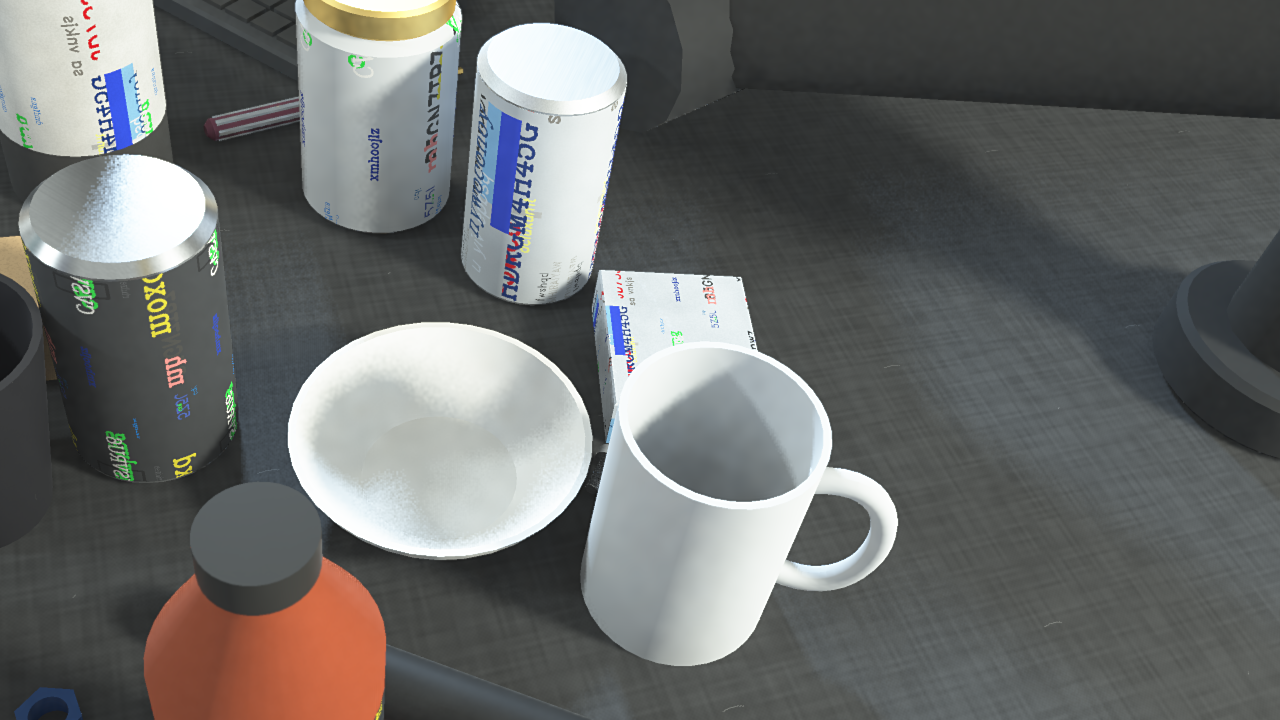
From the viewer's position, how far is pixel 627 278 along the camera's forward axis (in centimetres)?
60.3

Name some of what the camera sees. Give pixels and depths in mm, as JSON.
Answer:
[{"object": "bowl", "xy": [440, 440], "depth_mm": 548}, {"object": "mug", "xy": [702, 550], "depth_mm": 439}]

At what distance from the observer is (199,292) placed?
45.5 centimetres

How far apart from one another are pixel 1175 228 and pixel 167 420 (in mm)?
577

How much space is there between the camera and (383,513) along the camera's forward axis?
20.37 inches

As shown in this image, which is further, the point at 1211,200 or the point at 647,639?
the point at 1211,200

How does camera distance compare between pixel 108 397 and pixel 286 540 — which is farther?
pixel 108 397

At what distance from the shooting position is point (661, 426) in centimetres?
49.9

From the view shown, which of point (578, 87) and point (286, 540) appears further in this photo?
point (578, 87)

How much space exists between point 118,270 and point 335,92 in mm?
173

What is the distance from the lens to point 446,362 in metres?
0.56

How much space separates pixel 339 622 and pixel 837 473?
0.661 ft

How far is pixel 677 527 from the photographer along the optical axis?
434 mm

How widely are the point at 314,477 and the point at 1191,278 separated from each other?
1.509 feet

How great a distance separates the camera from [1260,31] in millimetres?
504

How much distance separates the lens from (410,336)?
549mm

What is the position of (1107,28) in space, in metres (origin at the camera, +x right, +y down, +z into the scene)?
(0.194, -0.138, 0.524)

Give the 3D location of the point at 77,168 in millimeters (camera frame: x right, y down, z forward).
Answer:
(-203, -69, 455)
